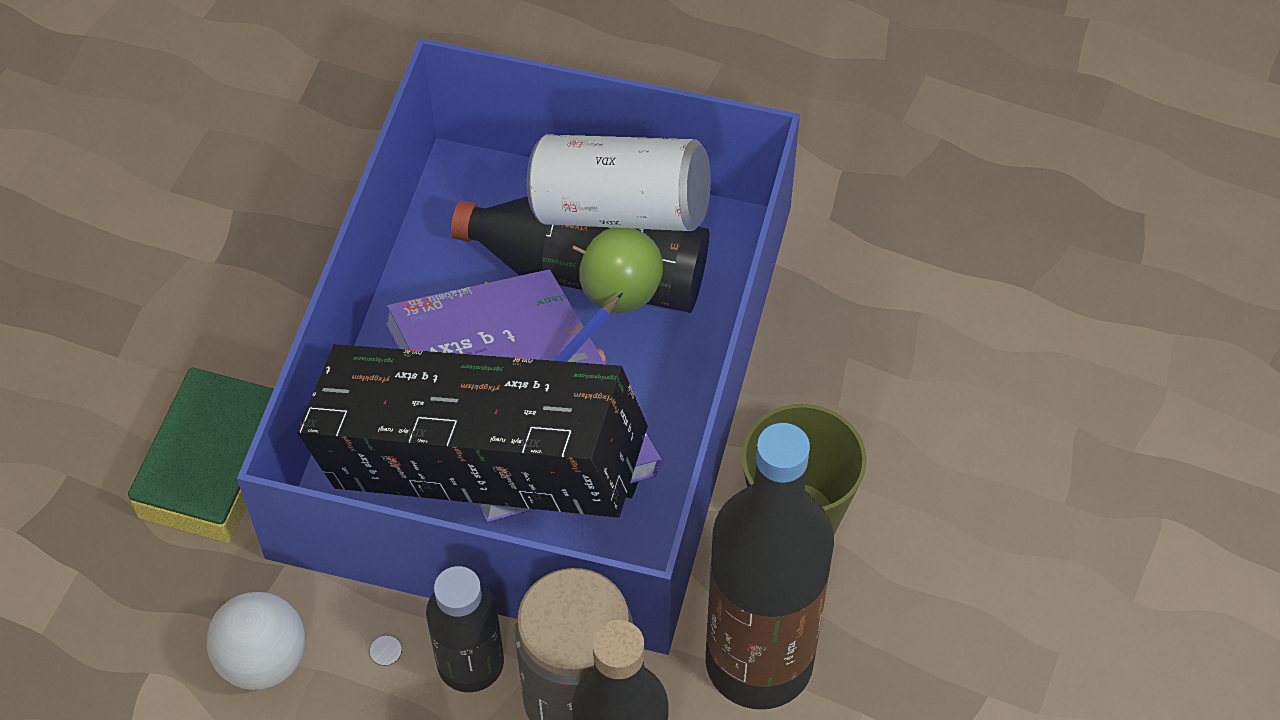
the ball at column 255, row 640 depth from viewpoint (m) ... 1.39
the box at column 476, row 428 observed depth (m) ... 1.35
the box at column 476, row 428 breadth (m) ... 0.10
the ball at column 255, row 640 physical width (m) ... 0.06
